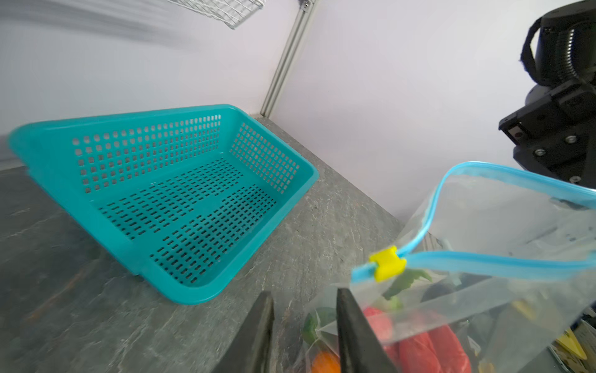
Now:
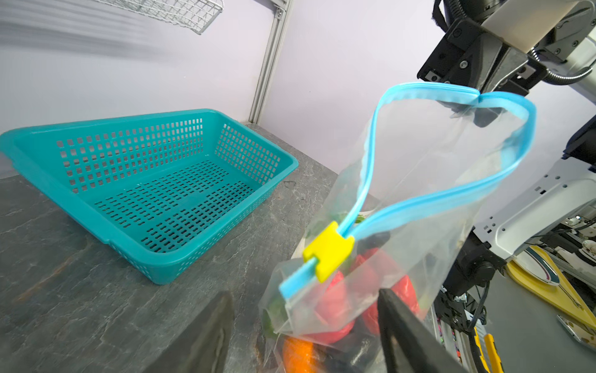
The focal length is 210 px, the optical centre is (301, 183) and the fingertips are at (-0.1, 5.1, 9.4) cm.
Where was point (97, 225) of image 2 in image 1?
[118, 246]
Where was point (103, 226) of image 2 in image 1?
[127, 251]
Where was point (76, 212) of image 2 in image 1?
[91, 225]
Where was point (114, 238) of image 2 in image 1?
[141, 267]
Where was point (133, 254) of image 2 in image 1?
[162, 287]
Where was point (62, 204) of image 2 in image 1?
[76, 214]
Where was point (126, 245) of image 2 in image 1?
[154, 276]
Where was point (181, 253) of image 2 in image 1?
[213, 287]
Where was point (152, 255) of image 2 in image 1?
[183, 289]
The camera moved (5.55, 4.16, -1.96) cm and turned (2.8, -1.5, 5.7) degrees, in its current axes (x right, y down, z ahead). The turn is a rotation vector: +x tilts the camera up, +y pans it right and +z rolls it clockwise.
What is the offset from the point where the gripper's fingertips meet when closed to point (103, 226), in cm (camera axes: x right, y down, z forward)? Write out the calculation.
Same point in image 1: (127, 251)
Lens distortion: small
Corrected for the turn = (127, 251) rotated by (-2.8, 1.5, -5.7) degrees = (141, 278)
Shift in y = 278 − 226 = 52 px
Pixels from centre = 278 − 183 = 95 px
Depth = (focal length × move down − pixels from centre × move ahead) ÷ shift = (210 × 4.16 − 95 × (-1.96)) ÷ 52 = (873.6 − (-186.2)) ÷ 52 = 1059.8 ÷ 52 = 20.4 cm
Right of the camera ≈ -19.3 cm
Down from the camera ≈ 3.9 cm
Offset = (right, down, depth) − fingertips = (-19.3, 3.9, 20.4) − (-0.1, 5.1, 9.4) = (-19.2, -1.2, 11.0) cm
If I closed now, would that point be between the fingertips? no
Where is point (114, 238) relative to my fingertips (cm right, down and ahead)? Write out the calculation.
Same point in image 1: (141, 267)
Lens distortion: small
Corrected for the turn = (141, 267) rotated by (-2.8, 1.5, -5.7) degrees = (156, 293)
Shift in y = 293 − 238 = 55 px
Pixels from centre = 293 − 183 = 110 px
Depth = (focal length × move down − pixels from centre × move ahead) ÷ shift = (210 × 4.16 − 110 × (-1.96)) ÷ 55 = (873.6 − (-215.6)) ÷ 55 = 1089.2 ÷ 55 = 19.8 cm
Right of the camera ≈ -17.8 cm
Down from the camera ≈ 4.8 cm
Offset = (right, down, depth) − fingertips = (-17.8, 4.8, 19.8) − (-0.1, 5.1, 9.4) = (-17.7, -0.3, 10.4) cm
If I closed now, would that point be between the fingertips? no
